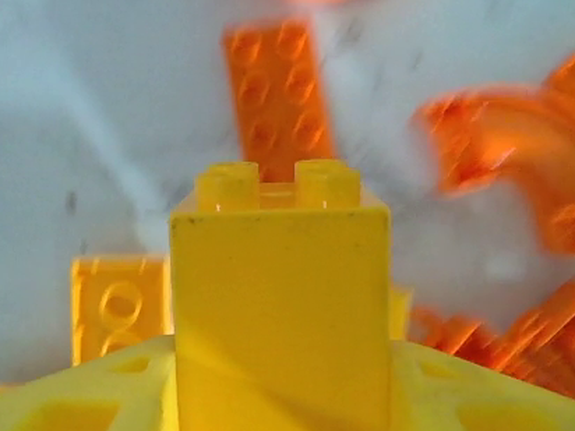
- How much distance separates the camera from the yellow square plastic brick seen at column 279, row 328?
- Around 8.2 centimetres.
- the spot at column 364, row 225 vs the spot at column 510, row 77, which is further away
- The spot at column 510, row 77.
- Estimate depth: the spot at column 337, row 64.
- Around 19.8 centimetres.
